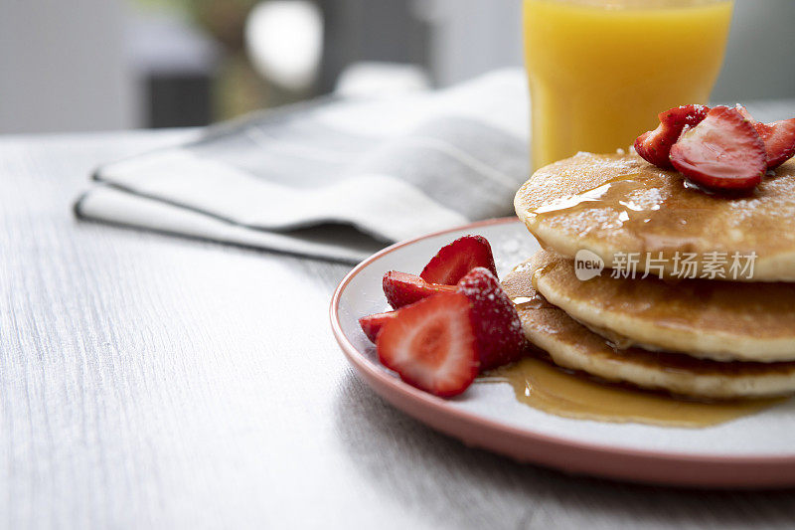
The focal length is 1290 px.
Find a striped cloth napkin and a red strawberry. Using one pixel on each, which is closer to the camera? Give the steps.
Striped cloth napkin: at (333, 173), depth ≈ 60.1 cm
Red strawberry: at (431, 345), depth ≈ 35.3 cm
Comparison: 35.3 < 60.1
Closer to the camera: red strawberry
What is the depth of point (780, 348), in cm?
34.6
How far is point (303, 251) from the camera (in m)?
0.51
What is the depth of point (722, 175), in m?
0.38
